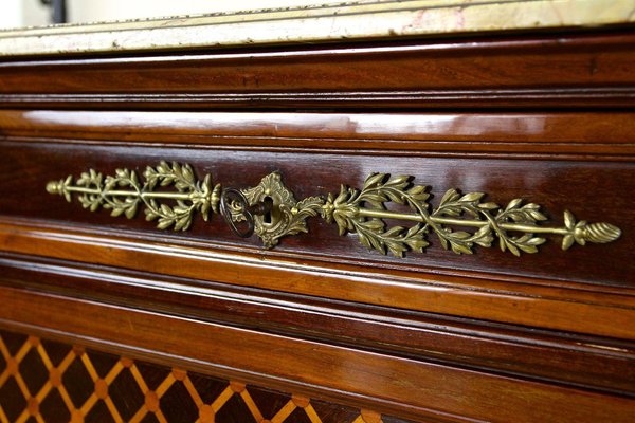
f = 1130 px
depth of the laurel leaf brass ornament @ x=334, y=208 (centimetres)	69.3
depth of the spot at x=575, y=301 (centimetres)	63.1
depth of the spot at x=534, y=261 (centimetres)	64.1
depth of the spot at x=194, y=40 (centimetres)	67.8
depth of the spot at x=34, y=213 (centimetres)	85.2
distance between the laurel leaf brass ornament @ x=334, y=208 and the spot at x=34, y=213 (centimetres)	27.5
